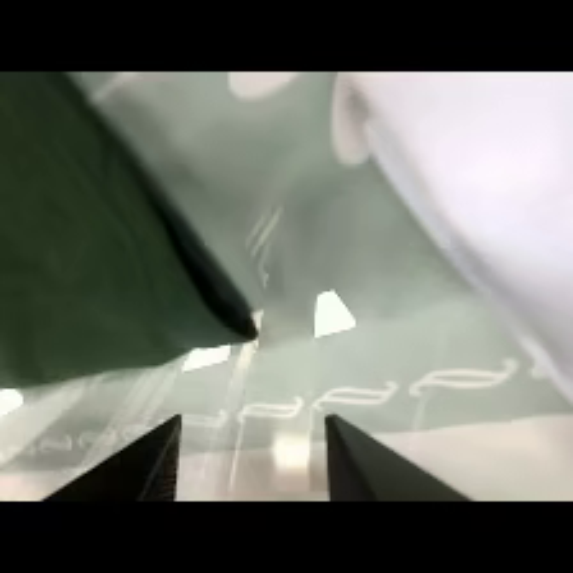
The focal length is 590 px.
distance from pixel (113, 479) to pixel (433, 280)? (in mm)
103 millimetres

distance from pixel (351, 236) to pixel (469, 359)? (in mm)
56 millimetres

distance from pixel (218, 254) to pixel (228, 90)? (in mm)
55 millimetres

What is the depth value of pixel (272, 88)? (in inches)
6 inches

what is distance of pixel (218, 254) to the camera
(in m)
0.19 metres

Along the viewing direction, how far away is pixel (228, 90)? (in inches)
6 inches

